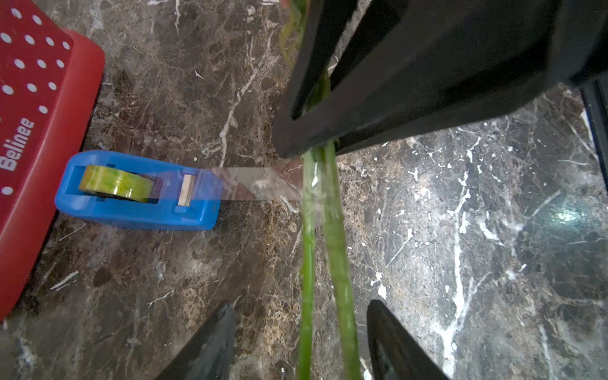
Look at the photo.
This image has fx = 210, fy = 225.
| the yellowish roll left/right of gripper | Left. |
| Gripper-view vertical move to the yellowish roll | Up. |
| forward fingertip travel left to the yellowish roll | 8.3cm. |
